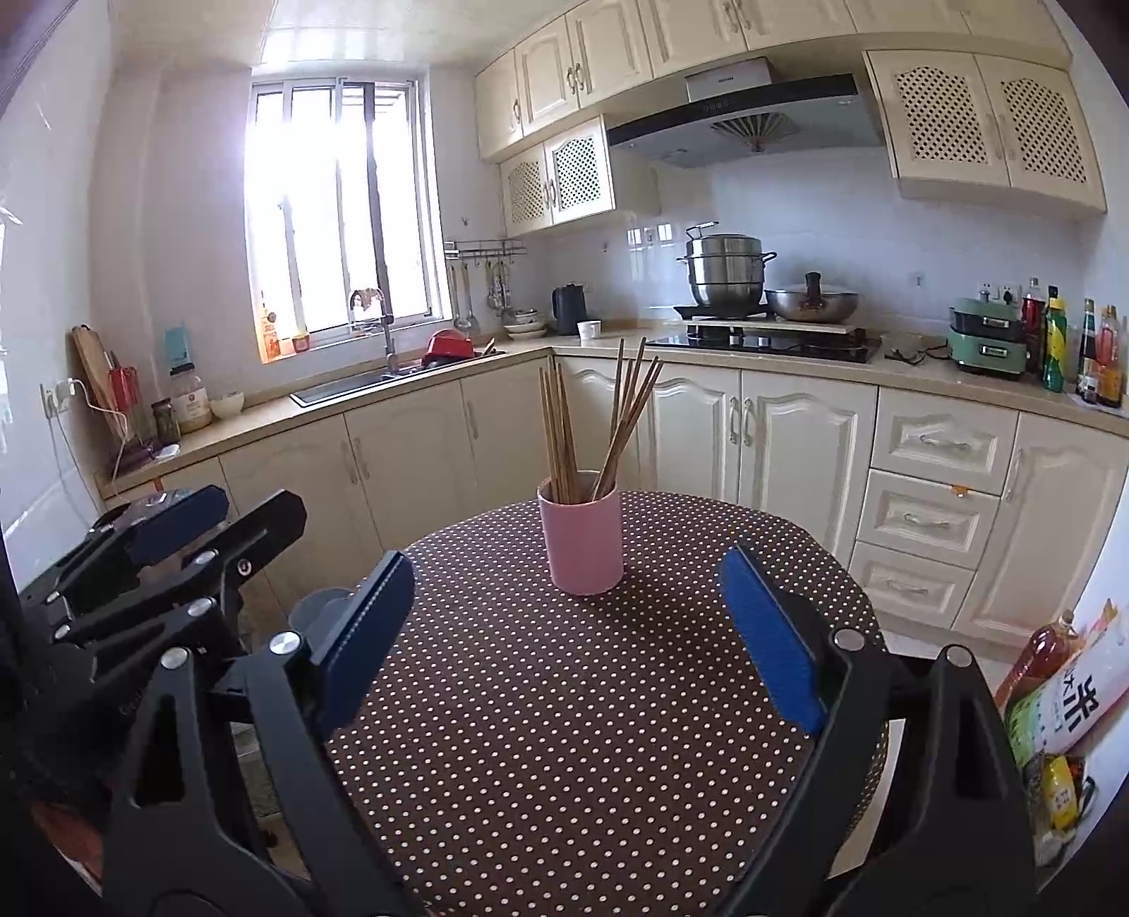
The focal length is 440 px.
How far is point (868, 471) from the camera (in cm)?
94.3
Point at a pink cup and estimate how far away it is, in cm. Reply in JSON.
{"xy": [586, 533], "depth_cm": 40.9}
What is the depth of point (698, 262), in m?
1.367
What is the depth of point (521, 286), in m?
2.223
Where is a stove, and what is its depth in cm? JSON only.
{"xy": [782, 338], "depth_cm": 118.2}
